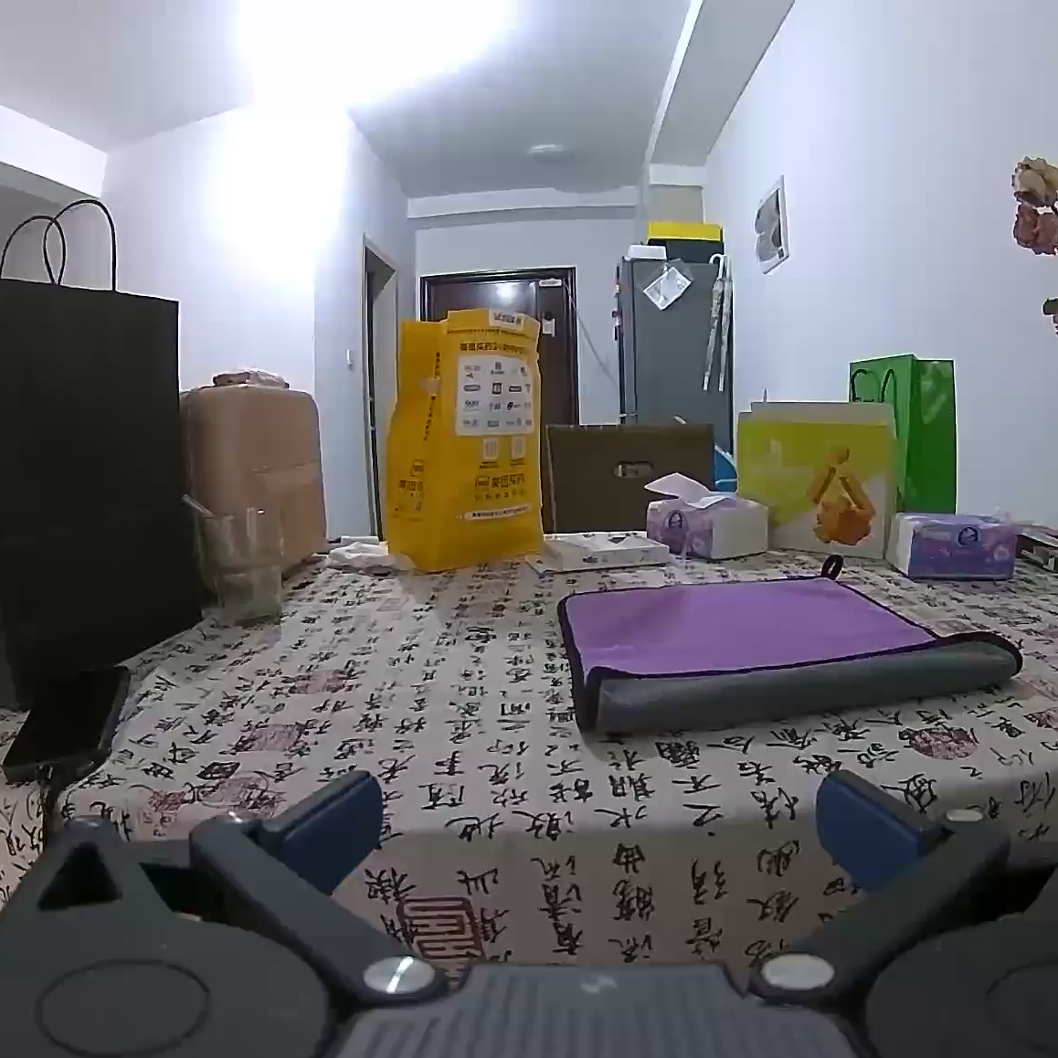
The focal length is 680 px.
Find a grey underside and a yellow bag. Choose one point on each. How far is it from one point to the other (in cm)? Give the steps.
Grey underside: pixel (773, 690), depth: about 36.9 cm
Yellow bag: pixel (469, 449), depth: about 74.6 cm
Difference in the image plane: about 33.2 cm
Depth difference = 74.6 - 36.9 = 37.7 cm
Total distance = sqrt(difference in the image plane^2 + depth difference^2) = sqrt(33.2^2 + 37.7^2) = 50.2 cm
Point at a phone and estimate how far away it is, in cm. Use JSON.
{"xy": [71, 723], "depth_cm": 32.7}
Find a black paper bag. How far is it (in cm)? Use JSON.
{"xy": [48, 476], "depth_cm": 38.0}
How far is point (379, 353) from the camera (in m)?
3.951
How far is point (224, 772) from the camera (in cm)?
30.9
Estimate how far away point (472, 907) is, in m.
0.270
